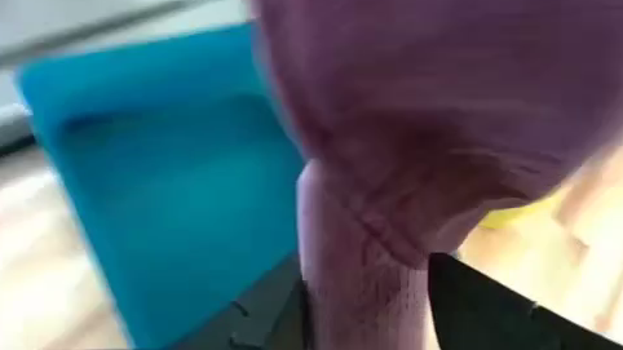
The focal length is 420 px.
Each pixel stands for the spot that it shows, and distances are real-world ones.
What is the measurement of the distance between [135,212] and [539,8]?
297 mm

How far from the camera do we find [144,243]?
29.8 centimetres

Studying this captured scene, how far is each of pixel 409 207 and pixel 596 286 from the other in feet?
1.202

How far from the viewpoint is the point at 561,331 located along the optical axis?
62 mm

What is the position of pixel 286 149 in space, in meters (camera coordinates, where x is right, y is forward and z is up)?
(-0.022, 0.375, 0.022)

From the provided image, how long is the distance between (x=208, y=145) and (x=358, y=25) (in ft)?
0.972

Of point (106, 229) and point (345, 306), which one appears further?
point (106, 229)

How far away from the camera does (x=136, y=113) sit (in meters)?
0.353

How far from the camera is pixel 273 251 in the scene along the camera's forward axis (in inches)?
12.44

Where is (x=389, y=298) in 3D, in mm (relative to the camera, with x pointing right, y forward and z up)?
(19, 101, -31)

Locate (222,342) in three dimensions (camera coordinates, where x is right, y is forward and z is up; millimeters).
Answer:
(-13, 61, -25)

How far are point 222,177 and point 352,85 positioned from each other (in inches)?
10.73

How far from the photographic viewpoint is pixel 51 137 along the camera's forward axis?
306 mm

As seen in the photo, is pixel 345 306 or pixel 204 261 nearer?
pixel 345 306

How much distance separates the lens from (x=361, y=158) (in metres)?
0.091

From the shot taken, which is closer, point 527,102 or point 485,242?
point 527,102

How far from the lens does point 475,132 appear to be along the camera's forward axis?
0.085 meters

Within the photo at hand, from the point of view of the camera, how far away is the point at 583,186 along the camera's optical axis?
1.417 ft

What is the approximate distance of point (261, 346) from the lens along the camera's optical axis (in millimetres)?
59

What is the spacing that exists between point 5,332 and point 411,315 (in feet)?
0.845

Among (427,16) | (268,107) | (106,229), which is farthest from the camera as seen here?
(268,107)

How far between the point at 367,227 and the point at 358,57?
3.8 cm

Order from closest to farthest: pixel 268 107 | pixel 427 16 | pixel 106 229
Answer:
1. pixel 427 16
2. pixel 106 229
3. pixel 268 107
